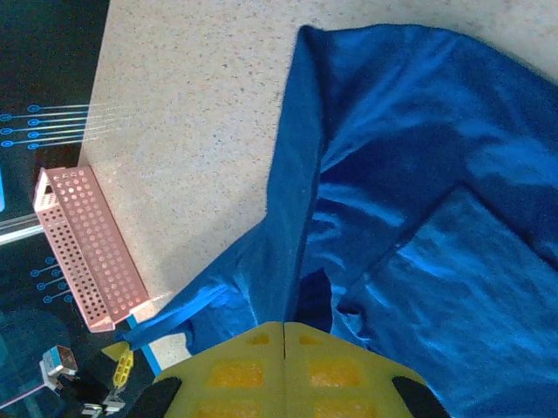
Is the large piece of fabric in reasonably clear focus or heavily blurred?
The fabric is in reasonably clear focus.
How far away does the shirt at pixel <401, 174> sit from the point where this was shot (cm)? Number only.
24.5
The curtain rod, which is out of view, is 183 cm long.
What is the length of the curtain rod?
183 cm
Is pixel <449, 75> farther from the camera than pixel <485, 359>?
no
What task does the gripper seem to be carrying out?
Handling or folding a garment
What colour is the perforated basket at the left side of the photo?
The perforated basket is pink.
